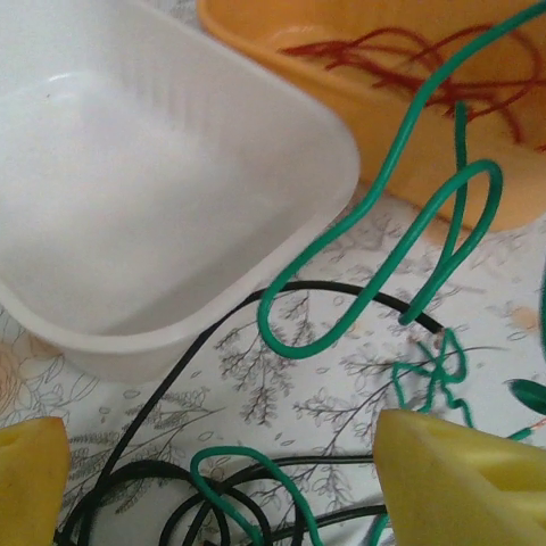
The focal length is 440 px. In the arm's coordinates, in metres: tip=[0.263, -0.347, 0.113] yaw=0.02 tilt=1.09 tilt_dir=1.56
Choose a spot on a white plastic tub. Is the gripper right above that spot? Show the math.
White plastic tub: pixel (118, 171)
Spot straight below the gripper: (205, 502)
Offset right in the image ≈ -0.052 m
Offset up in the image ≈ 0.179 m
Image right, in the arm's axes = (cos(yaw), sin(yaw)) = (cos(0.02), sin(0.02)) = (1.000, 0.020)
Image up, in the arm's axes = (-sin(yaw), cos(yaw)) = (-0.020, 1.000)
Move = offset right × image right + offset up × image up = -0.052 × (1.000, 0.020) + 0.179 × (-0.020, 1.000) = (-0.056, 0.178) m
Goal = tip + move = (0.263, -0.347) + (-0.056, 0.178) = (0.207, -0.169) m
Distance to move = √((-0.056)² + 0.178²) = 0.187 m
Lined up (within 0.02 m)? 0.187 ≥ 0.02, so no
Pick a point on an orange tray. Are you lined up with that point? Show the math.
Orange tray: pixel (257, 27)
Spot straight below the gripper: (205, 502)
Offset right in the image ≈ 0.037 m
Offset up in the image ≈ 0.318 m
Image right, in the arm's axes = (cos(yaw), sin(yaw)) = (cos(0.02), sin(0.02)) = (1.000, 0.020)
Image up, in the arm's axes = (-sin(yaw), cos(yaw)) = (-0.020, 1.000)
Move = offset right × image right + offset up × image up = 0.037 × (1.000, 0.020) + 0.318 × (-0.020, 1.000) = (0.031, 0.319) m
Goal = tip + move = (0.263, -0.347) + (0.031, 0.319) = (0.294, -0.028) m
Distance to move = √(0.031² + 0.319²) = 0.321 m
Lined up (within 0.02 m)? 0.321 ≥ 0.02, so no
